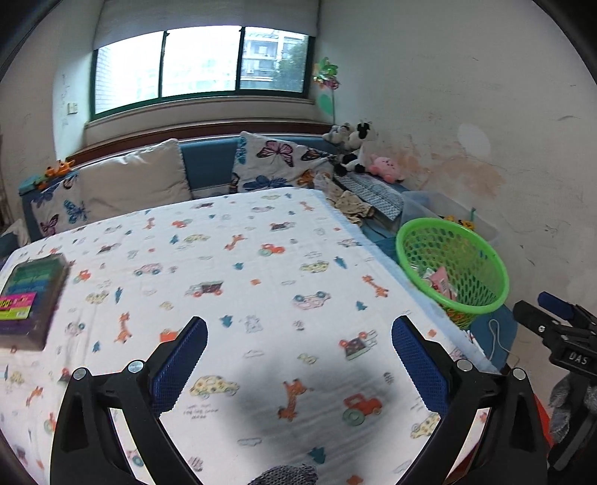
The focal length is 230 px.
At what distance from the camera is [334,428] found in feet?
0.568

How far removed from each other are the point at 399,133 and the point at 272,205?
3.468ft

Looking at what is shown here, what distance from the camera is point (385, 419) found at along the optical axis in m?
0.179

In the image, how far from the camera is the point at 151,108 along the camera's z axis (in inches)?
49.19

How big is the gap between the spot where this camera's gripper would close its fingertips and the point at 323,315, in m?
0.171

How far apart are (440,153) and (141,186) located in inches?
58.54

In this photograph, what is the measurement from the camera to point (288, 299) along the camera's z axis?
31.0 centimetres

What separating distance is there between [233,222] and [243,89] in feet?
5.964

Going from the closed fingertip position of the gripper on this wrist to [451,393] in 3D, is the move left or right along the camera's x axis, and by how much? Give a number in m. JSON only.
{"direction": "right", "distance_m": 0.052}

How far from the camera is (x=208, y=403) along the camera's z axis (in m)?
0.181

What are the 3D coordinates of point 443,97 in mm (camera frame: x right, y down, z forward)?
(732, -789, 779)

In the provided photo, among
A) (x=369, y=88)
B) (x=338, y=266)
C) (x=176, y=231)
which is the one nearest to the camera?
(x=338, y=266)

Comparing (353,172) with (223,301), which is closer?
(223,301)

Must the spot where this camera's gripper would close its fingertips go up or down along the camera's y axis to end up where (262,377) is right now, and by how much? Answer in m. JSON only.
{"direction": "down", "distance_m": 0.094}

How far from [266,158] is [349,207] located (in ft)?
1.675

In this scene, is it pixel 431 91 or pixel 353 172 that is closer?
pixel 431 91

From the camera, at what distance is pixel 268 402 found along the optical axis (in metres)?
0.192

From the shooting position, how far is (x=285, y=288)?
326 mm

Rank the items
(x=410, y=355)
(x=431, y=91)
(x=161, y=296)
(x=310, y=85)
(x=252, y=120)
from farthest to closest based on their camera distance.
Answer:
(x=310, y=85) → (x=252, y=120) → (x=431, y=91) → (x=161, y=296) → (x=410, y=355)

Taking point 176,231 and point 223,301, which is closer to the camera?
point 223,301

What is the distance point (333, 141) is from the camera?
1.358 m

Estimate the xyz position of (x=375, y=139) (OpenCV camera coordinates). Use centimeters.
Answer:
(48.2, -71.5, 124.8)

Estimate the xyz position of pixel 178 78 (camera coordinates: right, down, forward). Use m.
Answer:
(-0.998, -1.476, 1.311)

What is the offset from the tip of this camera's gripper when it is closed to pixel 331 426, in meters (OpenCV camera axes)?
(0.033, 0.132, 0.045)

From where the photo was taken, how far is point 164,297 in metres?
0.284

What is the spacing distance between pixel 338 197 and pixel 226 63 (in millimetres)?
1583

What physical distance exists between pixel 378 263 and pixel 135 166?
3.663 ft
